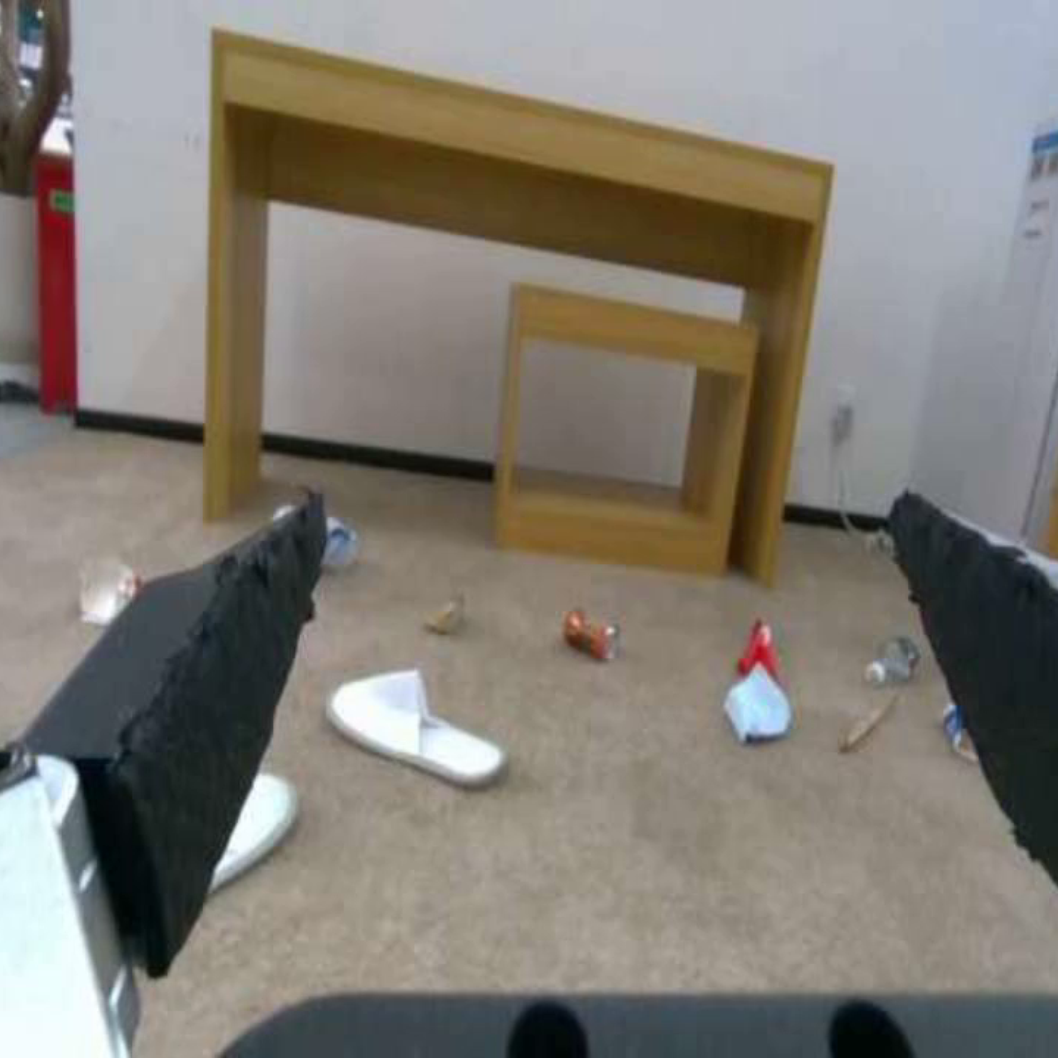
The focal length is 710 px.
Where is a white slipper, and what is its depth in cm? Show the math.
Location: (381, 710)
Edge pixels: (350, 682), (494, 778)
Size in pixels = √((494 − 350)² + (778 − 682)²) = 173 px
True size ≈ 24.2 cm
Distance = focal length × true size / size in pixels = 710 × 24.2 / 173 = 99.3 cm
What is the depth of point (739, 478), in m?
1.91
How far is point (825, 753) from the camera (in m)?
1.11
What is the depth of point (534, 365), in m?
2.24
